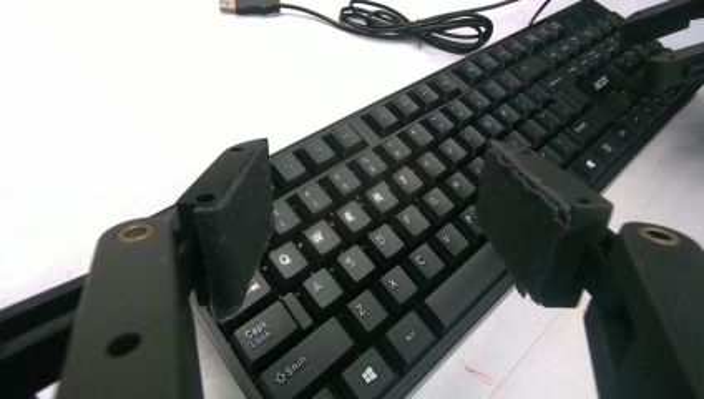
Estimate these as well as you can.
**In this picture, how far from the camera is the spot at 271,108, in millimetres?**
230 mm

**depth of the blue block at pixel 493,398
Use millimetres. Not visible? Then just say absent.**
absent

**whether the letter keys at pixel 381,200 is farther from the viewer than the spot at 148,55
Return a boolean. Not visible? Then just say absent.**
False

**For this image, determine the depth of the spot at 7,192. Use millimetres.**
173 mm

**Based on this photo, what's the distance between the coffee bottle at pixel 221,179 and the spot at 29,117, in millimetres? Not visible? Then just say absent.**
absent

